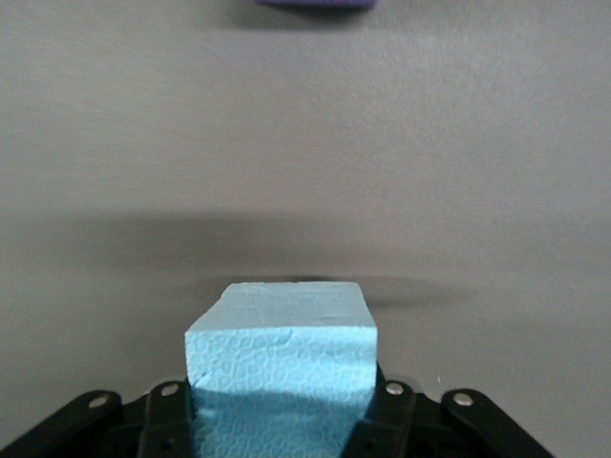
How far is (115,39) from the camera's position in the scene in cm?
18.6

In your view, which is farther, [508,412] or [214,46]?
[508,412]

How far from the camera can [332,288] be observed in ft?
0.552

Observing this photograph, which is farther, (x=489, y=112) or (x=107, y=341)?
(x=107, y=341)

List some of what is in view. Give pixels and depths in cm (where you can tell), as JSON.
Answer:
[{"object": "blue block", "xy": [281, 358], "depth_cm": 11.2}, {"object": "purple block", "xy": [314, 1]}]

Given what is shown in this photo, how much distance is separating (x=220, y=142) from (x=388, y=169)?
0.090m

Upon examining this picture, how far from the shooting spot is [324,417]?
0.114m

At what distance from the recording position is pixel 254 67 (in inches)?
7.40

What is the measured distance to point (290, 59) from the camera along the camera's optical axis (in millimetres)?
187

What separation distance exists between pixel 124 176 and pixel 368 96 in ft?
0.449

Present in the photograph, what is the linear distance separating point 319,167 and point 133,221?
0.107 meters

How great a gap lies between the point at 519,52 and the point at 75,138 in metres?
0.235

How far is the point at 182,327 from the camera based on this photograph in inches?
8.52

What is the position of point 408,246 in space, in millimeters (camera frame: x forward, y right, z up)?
(205, 55, -9)

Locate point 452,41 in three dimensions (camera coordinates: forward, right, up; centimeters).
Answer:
(18.4, 7.2, 9.5)

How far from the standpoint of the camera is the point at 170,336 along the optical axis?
218mm

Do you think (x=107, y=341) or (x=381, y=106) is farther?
(x=107, y=341)

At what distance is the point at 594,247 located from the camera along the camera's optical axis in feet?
0.666
